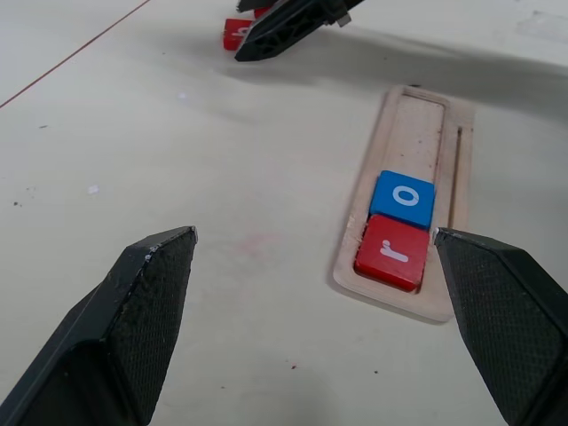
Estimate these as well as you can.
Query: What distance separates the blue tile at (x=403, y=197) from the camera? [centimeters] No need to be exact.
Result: The blue tile at (x=403, y=197) sits about 18 cm away.
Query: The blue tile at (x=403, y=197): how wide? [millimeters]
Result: roughly 30 mm
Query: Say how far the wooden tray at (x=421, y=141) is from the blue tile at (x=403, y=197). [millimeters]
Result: Approximately 58 mm.
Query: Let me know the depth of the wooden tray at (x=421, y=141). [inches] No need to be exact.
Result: Approximately 9 in.
